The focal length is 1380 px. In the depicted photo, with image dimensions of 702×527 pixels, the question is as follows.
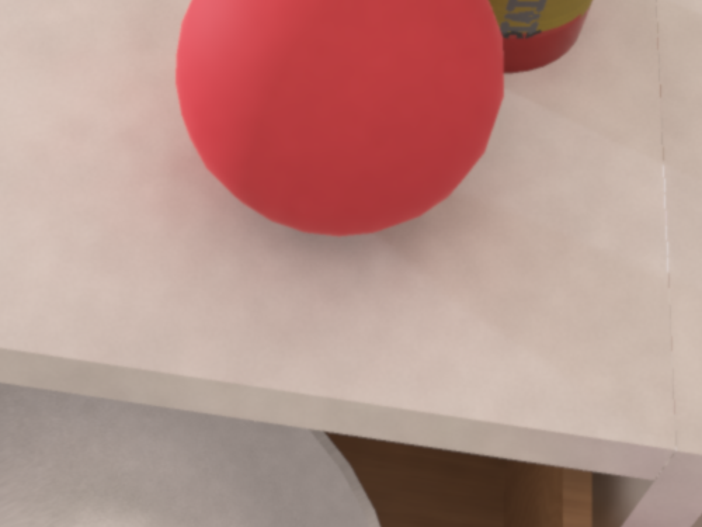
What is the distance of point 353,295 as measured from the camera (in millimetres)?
354

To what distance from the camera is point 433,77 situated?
312 millimetres

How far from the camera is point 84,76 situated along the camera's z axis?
38.3 cm

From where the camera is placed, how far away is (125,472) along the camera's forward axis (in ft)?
1.376

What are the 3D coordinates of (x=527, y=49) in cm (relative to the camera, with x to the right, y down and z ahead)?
(5.1, -6.2, 39.8)

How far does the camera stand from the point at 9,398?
402 millimetres

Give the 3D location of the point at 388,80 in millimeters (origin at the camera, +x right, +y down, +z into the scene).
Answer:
(8, -41, 308)

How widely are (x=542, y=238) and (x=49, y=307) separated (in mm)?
131

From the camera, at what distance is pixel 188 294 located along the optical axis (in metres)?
0.348

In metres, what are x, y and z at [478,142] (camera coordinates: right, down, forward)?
(0.031, -0.029, 0.331)

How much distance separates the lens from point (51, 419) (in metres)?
0.410

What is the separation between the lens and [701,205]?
38.6 cm

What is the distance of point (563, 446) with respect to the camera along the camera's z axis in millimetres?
346
